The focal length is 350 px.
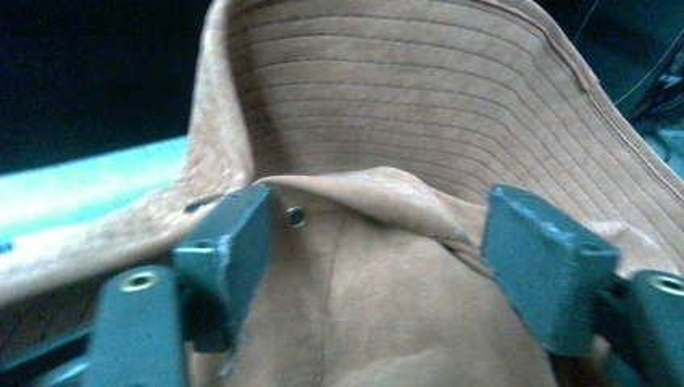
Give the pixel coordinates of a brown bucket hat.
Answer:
(387, 323)

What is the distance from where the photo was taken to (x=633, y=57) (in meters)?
1.147

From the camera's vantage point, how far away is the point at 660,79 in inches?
46.55

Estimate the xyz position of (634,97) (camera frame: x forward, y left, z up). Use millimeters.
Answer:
(1203, -1014, 331)

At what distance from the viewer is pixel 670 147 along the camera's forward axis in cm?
144.1

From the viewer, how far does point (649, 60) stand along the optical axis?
3.677 ft

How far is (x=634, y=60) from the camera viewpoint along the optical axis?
3.764 ft

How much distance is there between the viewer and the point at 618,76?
1.197 metres

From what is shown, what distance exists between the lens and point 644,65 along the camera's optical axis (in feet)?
3.722

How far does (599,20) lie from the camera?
117.1 cm

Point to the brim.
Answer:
(420,97)

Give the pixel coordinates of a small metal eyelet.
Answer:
(297,218)
